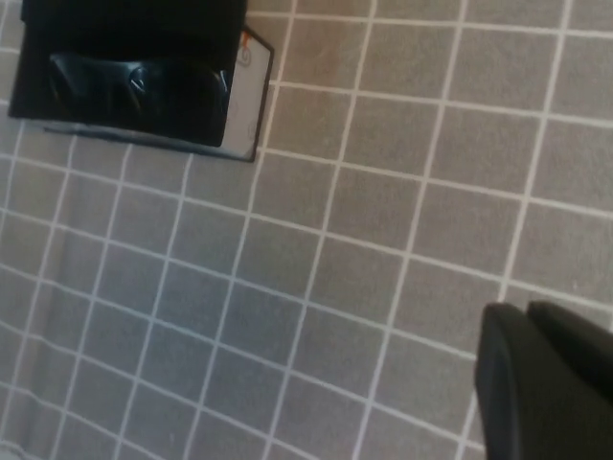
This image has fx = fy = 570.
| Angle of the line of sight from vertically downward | 23° |
